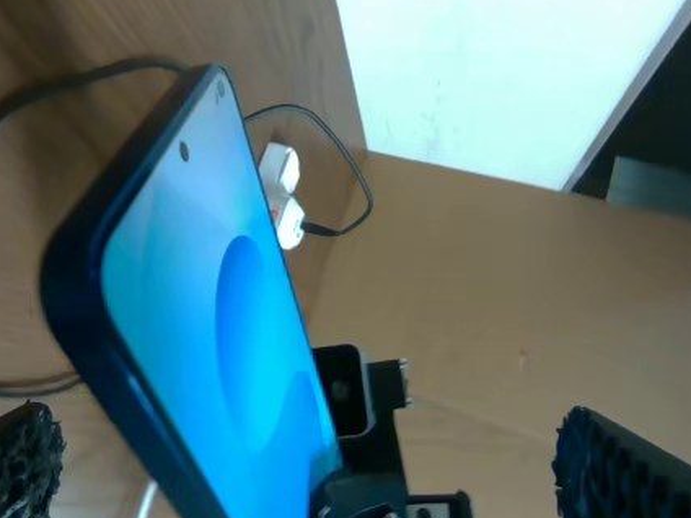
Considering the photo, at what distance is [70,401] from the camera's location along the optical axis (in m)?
0.36

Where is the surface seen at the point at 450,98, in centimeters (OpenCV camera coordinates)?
(14.9, -23.1, 76.5)

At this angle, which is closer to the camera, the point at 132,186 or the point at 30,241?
the point at 132,186

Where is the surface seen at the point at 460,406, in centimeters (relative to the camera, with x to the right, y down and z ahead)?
(18.7, 24.3, 89.0)

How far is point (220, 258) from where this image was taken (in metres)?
0.10

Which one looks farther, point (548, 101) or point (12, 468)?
point (548, 101)

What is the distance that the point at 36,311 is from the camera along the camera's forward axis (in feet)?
1.01

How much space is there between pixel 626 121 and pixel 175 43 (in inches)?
25.77

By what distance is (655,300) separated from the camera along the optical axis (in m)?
0.88

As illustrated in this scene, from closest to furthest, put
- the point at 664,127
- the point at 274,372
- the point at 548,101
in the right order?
the point at 274,372 → the point at 548,101 → the point at 664,127

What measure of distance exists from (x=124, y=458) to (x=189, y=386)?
45.2cm

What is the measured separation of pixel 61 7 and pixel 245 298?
24.2 centimetres

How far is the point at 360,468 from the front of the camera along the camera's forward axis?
24.0cm

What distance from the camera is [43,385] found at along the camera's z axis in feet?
1.08

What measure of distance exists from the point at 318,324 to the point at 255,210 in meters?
0.84

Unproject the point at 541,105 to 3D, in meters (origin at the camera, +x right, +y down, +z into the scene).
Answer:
(0.262, -0.207, 0.721)

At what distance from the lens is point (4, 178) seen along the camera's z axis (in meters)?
0.26

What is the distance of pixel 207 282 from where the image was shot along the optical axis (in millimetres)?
90

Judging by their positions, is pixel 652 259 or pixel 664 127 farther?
pixel 652 259

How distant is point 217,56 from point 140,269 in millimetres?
401

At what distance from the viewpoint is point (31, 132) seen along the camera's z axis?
265 mm

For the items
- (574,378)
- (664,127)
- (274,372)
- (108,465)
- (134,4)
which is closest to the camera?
(274,372)

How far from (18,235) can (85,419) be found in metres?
0.17
